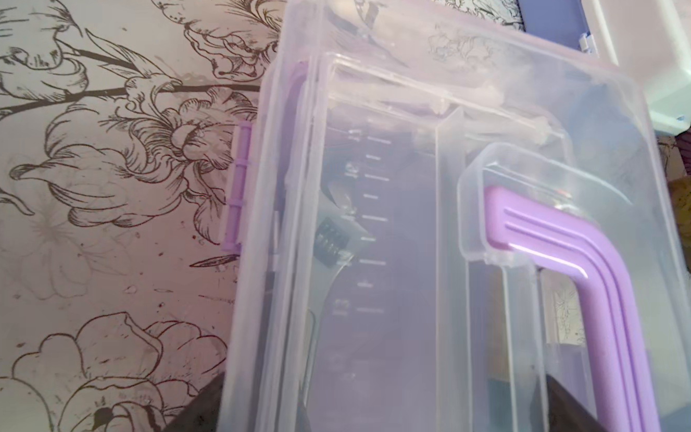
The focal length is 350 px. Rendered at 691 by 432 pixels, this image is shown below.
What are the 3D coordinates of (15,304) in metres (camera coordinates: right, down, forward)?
(-0.134, 0.033, 0.163)

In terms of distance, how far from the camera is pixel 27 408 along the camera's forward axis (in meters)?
0.16

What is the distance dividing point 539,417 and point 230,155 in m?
0.19

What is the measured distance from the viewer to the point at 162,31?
0.687 ft

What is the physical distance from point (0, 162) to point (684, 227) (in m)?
0.66

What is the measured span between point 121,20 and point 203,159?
0.271 feet

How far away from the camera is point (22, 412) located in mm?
157

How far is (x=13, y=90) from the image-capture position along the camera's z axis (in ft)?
0.58

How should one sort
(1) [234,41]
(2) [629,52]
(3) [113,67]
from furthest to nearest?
(2) [629,52] > (1) [234,41] > (3) [113,67]

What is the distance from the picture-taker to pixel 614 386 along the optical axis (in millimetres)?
93

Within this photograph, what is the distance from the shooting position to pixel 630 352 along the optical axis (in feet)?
0.31

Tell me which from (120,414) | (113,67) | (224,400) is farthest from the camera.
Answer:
(113,67)

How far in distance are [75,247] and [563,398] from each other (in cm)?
19.7

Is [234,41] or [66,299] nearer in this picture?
[66,299]

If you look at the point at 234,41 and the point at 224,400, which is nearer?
the point at 224,400

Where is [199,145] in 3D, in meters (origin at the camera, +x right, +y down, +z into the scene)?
(-0.080, -0.037, 0.205)

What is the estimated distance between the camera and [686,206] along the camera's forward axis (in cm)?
42.4

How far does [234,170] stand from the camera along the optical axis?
0.20 meters

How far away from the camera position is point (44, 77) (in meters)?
0.18

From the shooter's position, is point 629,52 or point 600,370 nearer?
point 600,370

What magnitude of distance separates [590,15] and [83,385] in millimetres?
447

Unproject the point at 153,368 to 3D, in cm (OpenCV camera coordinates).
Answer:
(-8.7, 6.5, 17.6)

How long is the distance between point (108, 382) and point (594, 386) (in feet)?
0.62
